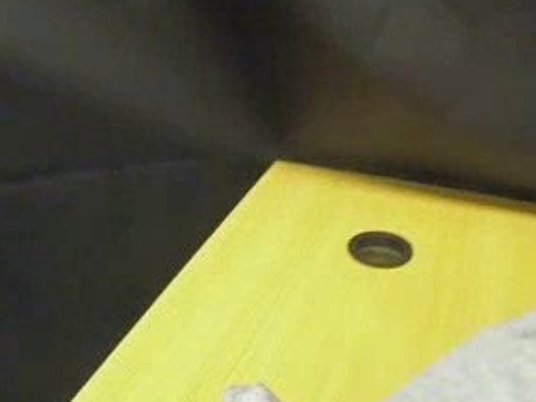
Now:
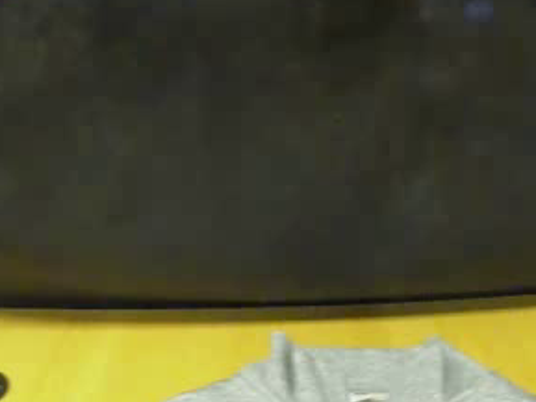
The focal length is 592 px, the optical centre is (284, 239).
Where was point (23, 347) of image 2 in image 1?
[413, 214]
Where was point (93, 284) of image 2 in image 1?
[497, 169]
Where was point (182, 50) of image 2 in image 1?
out of view
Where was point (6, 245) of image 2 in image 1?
[428, 115]
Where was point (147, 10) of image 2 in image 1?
out of view
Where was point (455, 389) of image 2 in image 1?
out of view
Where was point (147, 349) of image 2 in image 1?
out of view
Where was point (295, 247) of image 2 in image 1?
out of view
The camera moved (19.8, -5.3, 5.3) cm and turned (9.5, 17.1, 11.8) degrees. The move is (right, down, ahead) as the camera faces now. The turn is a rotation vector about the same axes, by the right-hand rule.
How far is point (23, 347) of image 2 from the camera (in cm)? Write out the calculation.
Same point in image 1: (413, 214)
Lens distortion: too large to triangulate
Depth: about 47.9 cm
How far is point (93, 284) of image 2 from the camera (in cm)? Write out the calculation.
Same point in image 1: (497, 169)
Lens distortion: too large to triangulate
Depth: about 51.6 cm
